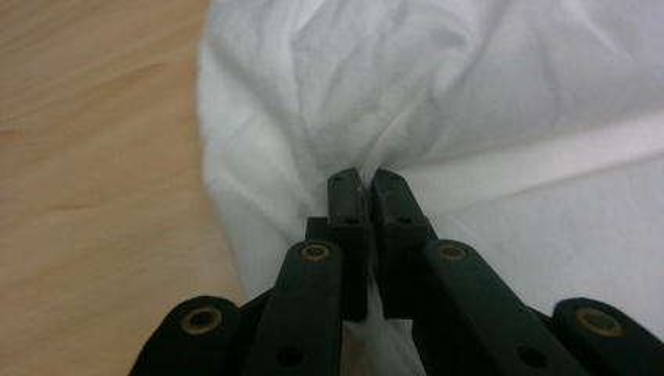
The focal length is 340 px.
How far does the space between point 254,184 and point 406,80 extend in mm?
64

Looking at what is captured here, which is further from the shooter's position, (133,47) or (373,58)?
(133,47)

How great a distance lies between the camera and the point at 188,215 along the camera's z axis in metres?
0.130

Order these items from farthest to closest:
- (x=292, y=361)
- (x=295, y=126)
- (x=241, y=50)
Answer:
(x=241, y=50) → (x=295, y=126) → (x=292, y=361)

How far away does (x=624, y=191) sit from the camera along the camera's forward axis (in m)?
0.093

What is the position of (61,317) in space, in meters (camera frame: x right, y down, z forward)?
(-0.099, 0.047, 0.123)

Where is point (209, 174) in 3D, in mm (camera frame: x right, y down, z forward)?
(-44, -5, 122)

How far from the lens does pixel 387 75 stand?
12.2 centimetres

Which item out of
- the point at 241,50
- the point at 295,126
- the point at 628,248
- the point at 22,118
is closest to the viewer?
the point at 628,248

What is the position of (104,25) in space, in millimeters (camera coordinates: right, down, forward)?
(-122, -87, 181)

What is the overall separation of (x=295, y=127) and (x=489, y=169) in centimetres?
6.4

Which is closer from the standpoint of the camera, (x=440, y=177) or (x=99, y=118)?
(x=440, y=177)

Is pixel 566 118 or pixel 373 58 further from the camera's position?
pixel 373 58

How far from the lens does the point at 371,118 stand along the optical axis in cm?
11.8

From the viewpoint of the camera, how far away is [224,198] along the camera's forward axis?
11.4 cm

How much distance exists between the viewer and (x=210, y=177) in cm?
12.1

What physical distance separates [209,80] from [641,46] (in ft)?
0.497

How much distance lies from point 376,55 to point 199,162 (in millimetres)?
79

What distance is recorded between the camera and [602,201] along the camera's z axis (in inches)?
3.67

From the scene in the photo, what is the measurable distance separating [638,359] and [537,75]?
0.088 metres

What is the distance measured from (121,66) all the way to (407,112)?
144 mm

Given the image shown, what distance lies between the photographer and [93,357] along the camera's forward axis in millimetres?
116

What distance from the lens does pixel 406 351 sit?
86 mm
